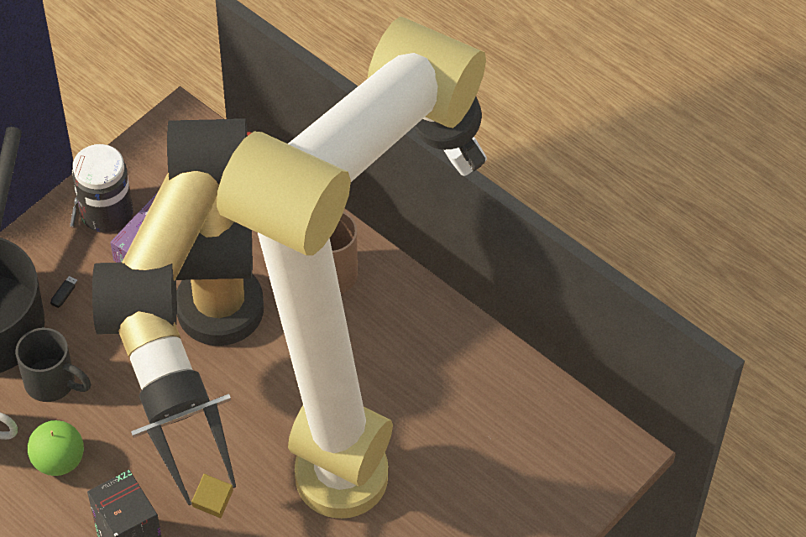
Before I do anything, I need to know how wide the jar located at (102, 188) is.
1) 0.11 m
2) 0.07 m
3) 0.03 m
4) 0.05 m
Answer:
2) 0.07 m
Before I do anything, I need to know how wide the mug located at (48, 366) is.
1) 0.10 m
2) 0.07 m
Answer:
2) 0.07 m
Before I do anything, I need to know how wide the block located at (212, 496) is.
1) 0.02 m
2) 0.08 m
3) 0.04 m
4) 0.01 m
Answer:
3) 0.04 m
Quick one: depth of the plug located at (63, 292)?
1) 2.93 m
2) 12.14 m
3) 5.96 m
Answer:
1) 2.93 m
